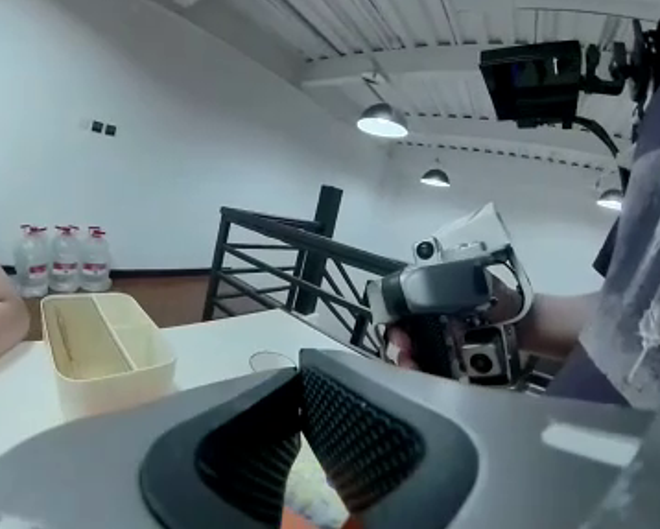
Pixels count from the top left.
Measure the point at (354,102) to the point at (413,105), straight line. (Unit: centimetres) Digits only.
95.0

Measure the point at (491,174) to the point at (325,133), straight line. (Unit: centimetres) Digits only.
266.3

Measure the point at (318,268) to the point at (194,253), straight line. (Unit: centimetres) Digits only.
140.1

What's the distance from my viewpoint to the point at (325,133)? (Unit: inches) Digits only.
148.1

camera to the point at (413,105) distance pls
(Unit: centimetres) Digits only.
373.1

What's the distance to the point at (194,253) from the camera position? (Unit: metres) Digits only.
2.747

